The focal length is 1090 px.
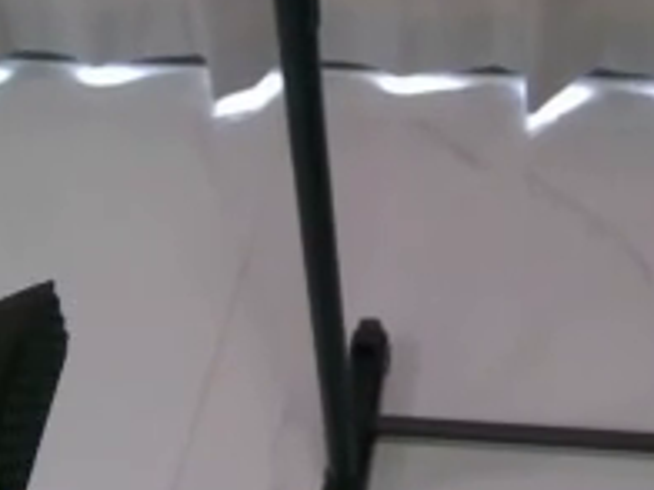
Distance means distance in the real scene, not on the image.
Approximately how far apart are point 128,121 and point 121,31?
0.457ft

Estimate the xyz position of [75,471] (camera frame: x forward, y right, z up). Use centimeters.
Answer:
(98.5, -22.8, -20.9)

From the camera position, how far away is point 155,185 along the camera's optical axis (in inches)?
52.62

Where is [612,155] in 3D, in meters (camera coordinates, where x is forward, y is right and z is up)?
(1.334, 0.360, 0.111)

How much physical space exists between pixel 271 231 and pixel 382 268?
0.143m

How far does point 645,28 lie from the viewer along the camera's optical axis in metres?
1.391

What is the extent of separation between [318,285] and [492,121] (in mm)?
737

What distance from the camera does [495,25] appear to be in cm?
141.0

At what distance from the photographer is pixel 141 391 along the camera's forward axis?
1.061 meters

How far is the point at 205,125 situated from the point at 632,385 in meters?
0.679

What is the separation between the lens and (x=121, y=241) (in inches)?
49.26

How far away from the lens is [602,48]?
1414mm

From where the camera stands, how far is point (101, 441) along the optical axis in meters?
1.013

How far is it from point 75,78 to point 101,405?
25.19 inches

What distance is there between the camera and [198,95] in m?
1.495

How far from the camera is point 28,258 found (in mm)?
1235

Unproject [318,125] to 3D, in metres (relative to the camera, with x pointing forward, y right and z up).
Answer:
(0.648, -0.002, 0.070)

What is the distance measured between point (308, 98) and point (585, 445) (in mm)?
491
